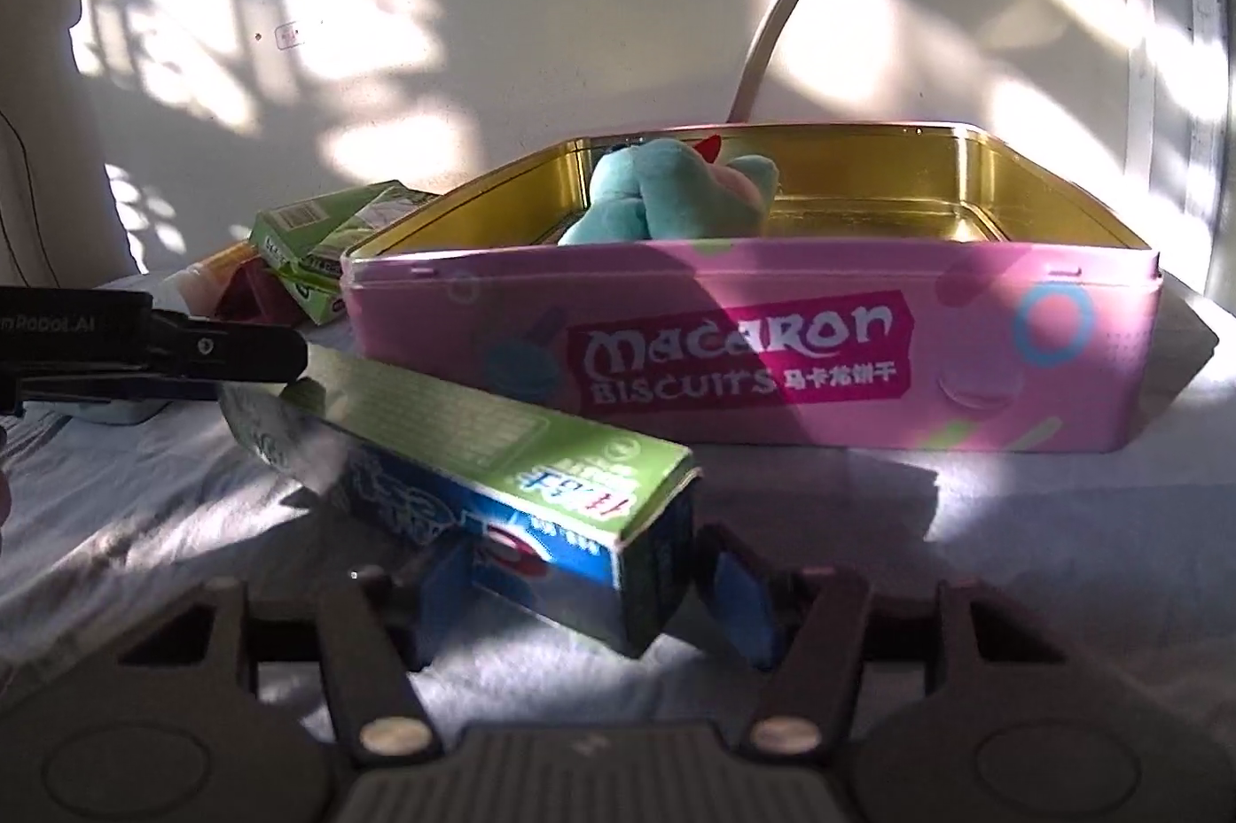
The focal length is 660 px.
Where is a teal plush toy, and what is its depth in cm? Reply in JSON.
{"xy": [655, 191], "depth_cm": 24.6}
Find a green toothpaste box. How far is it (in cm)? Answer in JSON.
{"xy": [306, 239], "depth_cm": 36.1}
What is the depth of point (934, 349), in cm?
17.8
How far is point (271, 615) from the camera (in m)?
0.08
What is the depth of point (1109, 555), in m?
0.14
